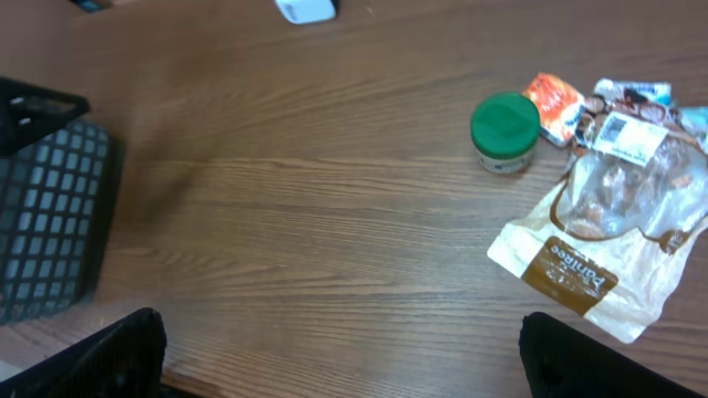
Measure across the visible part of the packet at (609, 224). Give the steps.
Real size ≈ 20.8 cm
Edge pixels: (561, 303), (679, 111)
Size in the image = sqrt((679 - 561)^2 + (303 - 111)^2) = 225 px
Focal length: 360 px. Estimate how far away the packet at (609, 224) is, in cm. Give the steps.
Depth = focal length * real size / size in the image = 360 * 20.8 / 225 = 33.3 cm
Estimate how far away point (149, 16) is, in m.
0.769
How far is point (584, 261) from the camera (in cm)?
34.8
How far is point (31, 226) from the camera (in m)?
0.555
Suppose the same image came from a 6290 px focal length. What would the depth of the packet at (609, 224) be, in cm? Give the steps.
Depth = focal length * real size / size in the image = 6290 * 20.8 / 225 = 581.5 cm
